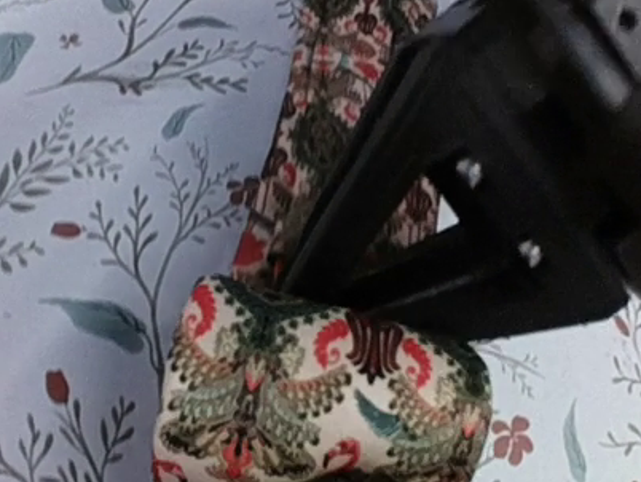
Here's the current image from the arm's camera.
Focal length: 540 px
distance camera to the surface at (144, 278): 15.5 centimeters
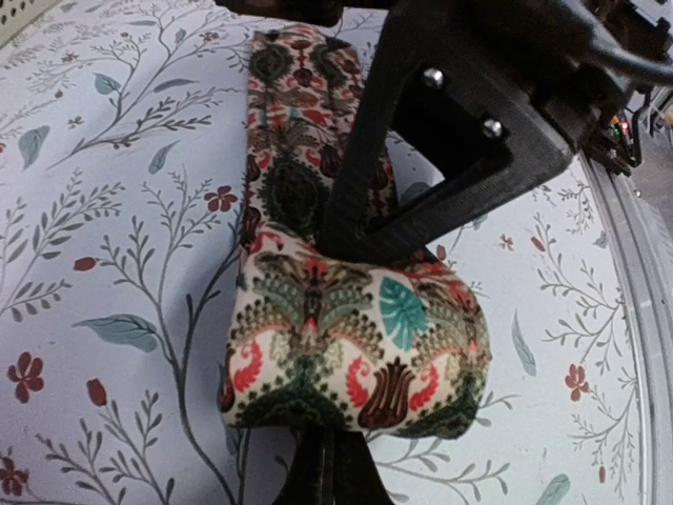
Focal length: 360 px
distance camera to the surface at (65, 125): 14.7 centimeters
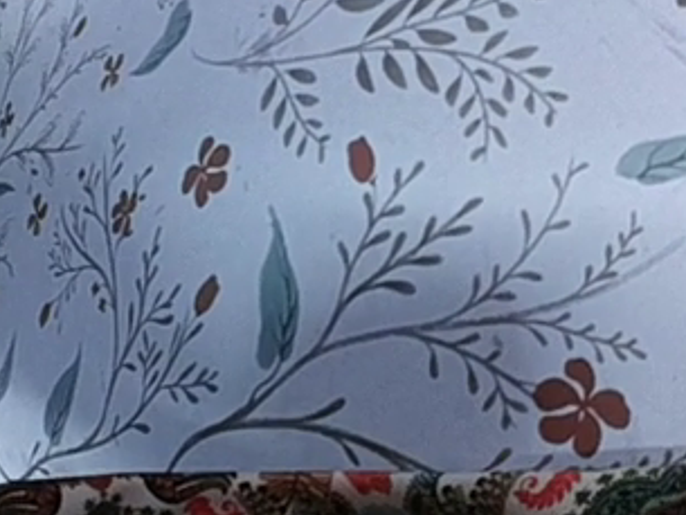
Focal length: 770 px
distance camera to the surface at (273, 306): 15.2 centimeters
